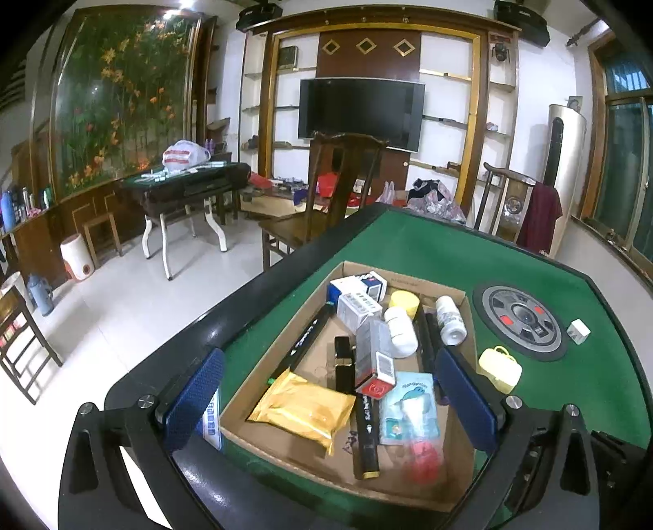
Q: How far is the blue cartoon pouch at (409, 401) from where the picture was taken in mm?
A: Approximately 188 millimetres.
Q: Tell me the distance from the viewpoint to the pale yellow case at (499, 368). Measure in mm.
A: Its depth is about 225 millimetres.
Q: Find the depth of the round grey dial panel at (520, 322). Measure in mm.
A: 325 millimetres from the camera.
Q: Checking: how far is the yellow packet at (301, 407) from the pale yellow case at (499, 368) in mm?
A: Approximately 223 millimetres.
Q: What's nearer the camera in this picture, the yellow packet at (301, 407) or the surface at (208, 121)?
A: The yellow packet at (301, 407) is nearer.
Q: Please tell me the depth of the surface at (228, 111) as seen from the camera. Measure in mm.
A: 2472 millimetres from the camera.
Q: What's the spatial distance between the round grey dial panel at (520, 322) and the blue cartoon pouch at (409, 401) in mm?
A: Approximately 291 millimetres.
